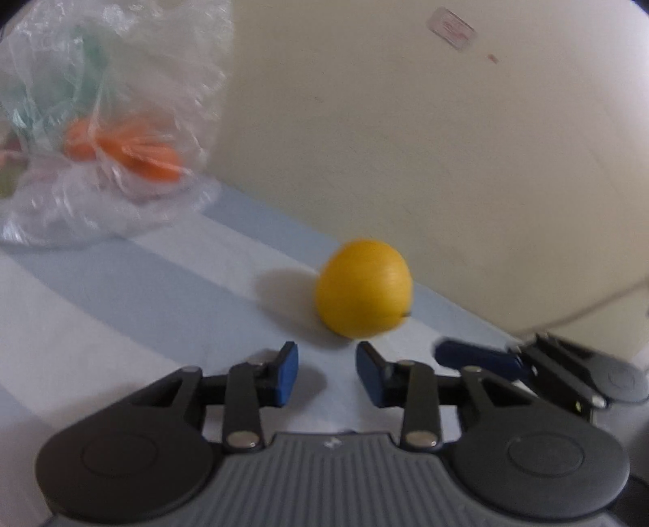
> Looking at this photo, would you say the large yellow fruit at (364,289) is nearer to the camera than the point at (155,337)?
no
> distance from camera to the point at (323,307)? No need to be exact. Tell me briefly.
Approximately 18 cm.
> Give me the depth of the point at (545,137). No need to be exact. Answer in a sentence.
That's 19 cm.
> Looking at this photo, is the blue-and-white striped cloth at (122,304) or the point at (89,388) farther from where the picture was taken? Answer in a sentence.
The blue-and-white striped cloth at (122,304) is further.
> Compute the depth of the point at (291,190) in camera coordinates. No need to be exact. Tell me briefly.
Roughly 25 cm from the viewpoint.
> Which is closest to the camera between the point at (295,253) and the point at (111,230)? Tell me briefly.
Looks like the point at (111,230).
